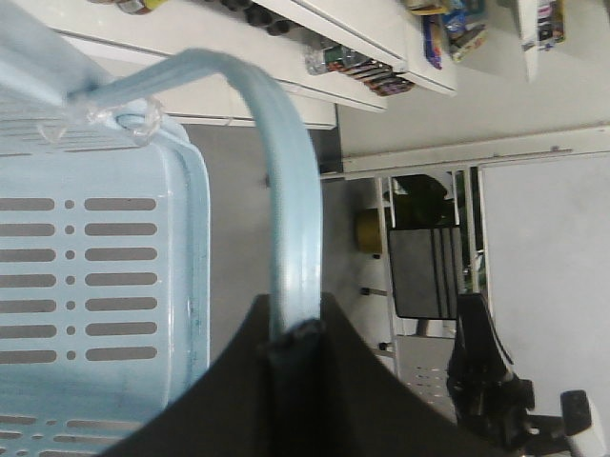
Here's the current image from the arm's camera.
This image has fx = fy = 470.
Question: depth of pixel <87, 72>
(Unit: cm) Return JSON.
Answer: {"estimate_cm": 15.6}

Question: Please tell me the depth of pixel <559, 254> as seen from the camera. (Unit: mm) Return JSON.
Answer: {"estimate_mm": 1731}

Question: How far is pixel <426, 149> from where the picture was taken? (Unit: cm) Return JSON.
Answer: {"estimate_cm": 221.1}

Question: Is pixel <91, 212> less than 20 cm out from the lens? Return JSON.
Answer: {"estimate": false}

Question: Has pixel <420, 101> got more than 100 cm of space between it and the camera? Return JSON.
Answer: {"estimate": true}

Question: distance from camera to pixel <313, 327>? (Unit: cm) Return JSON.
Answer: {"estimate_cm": 9.2}

